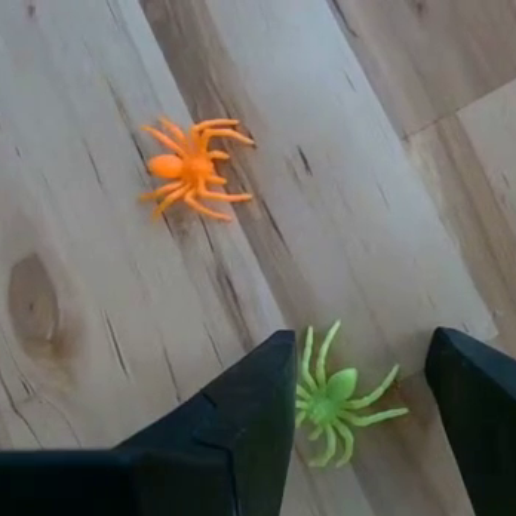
### If I tell someone standing where the camera is to look right of the light green spider at (337, 401) to find the orange spider at (193, 168), is that correct advice?
No

### Of right or left, which half of the picture contains the light green spider at (337, 401)?
Right

### If detections are sorted by top-left-origin y in descending order, which comes first, the orange spider at (193, 168) or the light green spider at (337, 401)?
The light green spider

